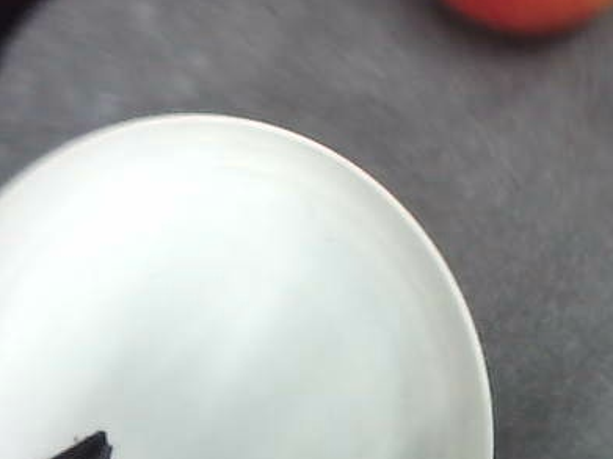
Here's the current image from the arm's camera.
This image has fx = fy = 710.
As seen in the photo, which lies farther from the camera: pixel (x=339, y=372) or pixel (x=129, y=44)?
Pixel (x=129, y=44).
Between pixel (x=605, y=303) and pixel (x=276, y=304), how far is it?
About 10.7 centimeters.
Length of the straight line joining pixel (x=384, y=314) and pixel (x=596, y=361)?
About 6.7 centimeters.
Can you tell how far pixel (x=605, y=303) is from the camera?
About 21.3 centimeters.
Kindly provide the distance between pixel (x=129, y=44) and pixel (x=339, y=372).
About 15.4 centimeters.
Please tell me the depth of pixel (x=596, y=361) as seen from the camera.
About 21.1 centimeters.
